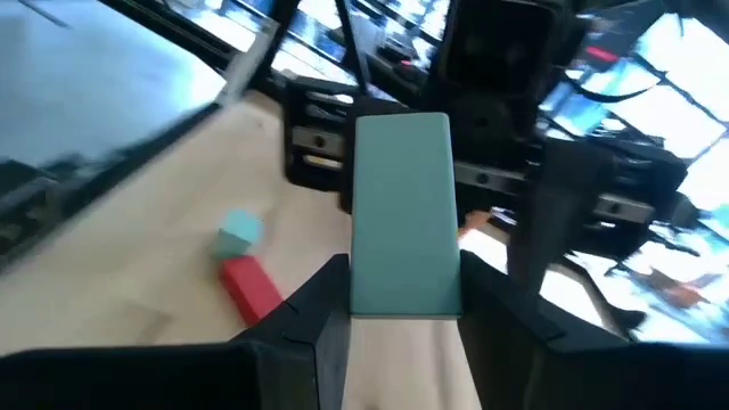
Find the distance between pixel (275, 171) and the camera.
A) 110 centimeters
B) 70 centimeters
C) 44 centimeters
C
How much distance separates the camera from pixel (598, 239)?
A) 25 centimeters
B) 18 centimeters
C) 36 centimeters
B
How far does pixel (619, 155) lie from the point of view of this shot?
A) 16 centimeters
B) 28 centimeters
A
Roughly how far is pixel (411, 309) from pixel (342, 120) in the actual scene?
A) 18 centimeters
B) 11 centimeters
B
Is pixel (342, 120) nearer to the point the photo was taken from than pixel (499, 344)?
A) Yes
B) No
B
